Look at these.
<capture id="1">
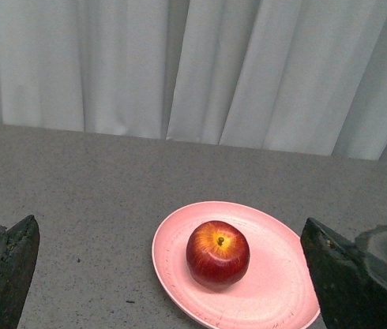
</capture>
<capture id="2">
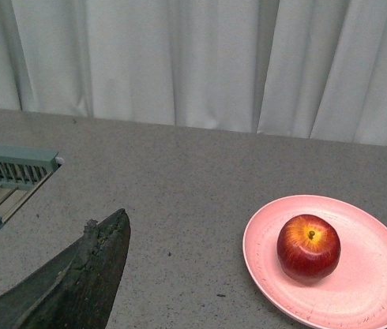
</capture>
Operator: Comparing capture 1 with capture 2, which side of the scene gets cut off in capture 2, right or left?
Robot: Right
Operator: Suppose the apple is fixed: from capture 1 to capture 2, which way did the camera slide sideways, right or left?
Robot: Left
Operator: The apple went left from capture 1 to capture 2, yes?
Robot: No
